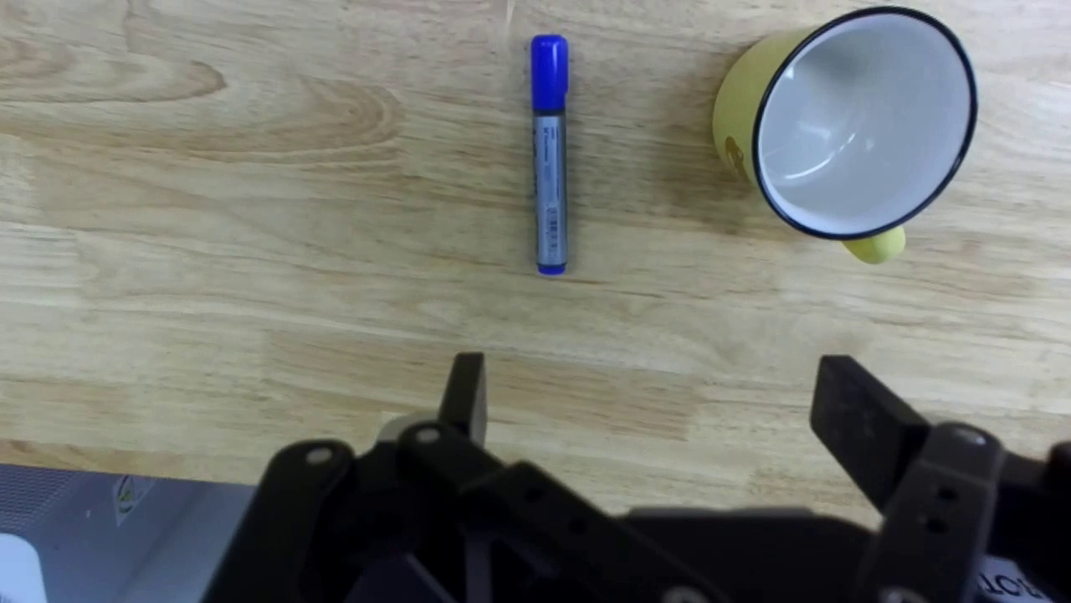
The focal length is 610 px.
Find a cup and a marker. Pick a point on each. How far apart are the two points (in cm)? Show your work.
Cup: pixel (861, 126), depth ≈ 32.7 cm
Marker: pixel (550, 172), depth ≈ 33.4 cm
Offset across the image ≈ 16.7 cm
Depth offset = 33.4 - 32.7 = 0.7 cm
Distance = √(offset across the image² + depth offset²) = √(16.7² + 0.7²) = 16.7 cm
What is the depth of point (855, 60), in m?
0.311
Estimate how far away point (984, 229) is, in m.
0.369
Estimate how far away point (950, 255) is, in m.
0.374
